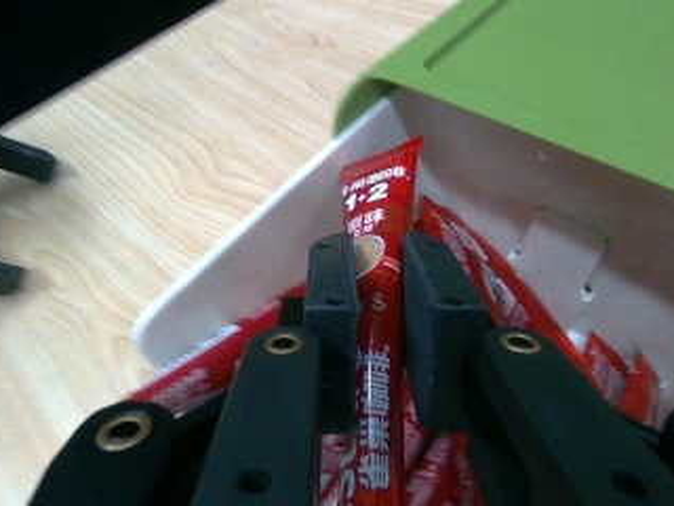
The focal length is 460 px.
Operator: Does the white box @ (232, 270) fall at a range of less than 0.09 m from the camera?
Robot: nope
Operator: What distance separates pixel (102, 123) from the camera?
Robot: Roughly 0.366 m.
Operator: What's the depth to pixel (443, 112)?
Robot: Its depth is about 0.161 m.
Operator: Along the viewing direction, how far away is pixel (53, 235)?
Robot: 0.298 m.
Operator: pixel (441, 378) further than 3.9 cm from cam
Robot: yep
